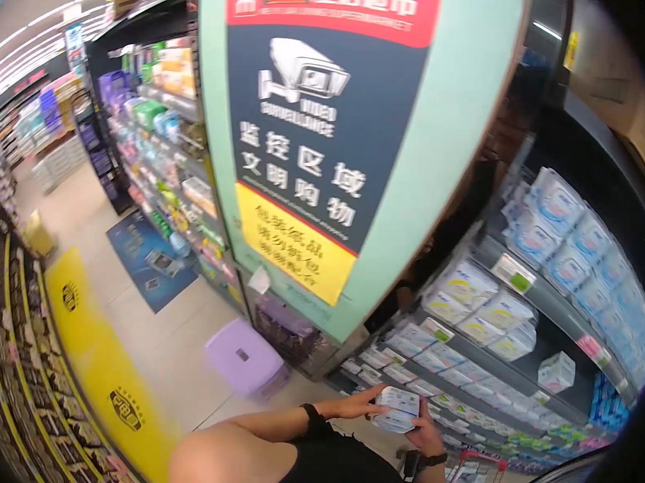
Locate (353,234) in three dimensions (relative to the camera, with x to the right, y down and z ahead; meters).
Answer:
(0.048, -0.010, 0.384)

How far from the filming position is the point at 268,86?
29.1cm

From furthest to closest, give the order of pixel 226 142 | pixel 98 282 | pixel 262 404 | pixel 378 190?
pixel 98 282, pixel 262 404, pixel 226 142, pixel 378 190

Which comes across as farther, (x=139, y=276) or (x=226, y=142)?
(x=139, y=276)

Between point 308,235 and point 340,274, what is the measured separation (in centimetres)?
9.6

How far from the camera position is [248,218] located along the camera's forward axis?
1.775 feet

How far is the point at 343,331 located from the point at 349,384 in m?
0.830

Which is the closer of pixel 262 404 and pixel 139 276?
pixel 262 404

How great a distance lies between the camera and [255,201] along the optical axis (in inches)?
19.28

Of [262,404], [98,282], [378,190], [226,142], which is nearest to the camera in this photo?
[378,190]

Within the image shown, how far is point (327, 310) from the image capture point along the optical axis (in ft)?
1.966

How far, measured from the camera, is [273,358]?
1016 millimetres

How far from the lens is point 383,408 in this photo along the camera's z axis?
1.362 ft

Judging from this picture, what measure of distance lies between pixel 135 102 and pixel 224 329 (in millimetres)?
1159

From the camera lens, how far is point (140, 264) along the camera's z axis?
59.15 inches

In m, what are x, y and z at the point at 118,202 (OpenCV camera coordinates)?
(-1.794, -0.333, 1.616)

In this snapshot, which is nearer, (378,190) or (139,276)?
(378,190)

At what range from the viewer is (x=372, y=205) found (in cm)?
32.7

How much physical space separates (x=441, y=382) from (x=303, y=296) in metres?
0.532

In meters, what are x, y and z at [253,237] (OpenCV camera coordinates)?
(-0.166, -0.010, 0.583)

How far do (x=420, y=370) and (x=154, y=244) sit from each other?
1956 millimetres

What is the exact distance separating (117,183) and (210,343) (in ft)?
5.843

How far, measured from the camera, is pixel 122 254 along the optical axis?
147.4 centimetres
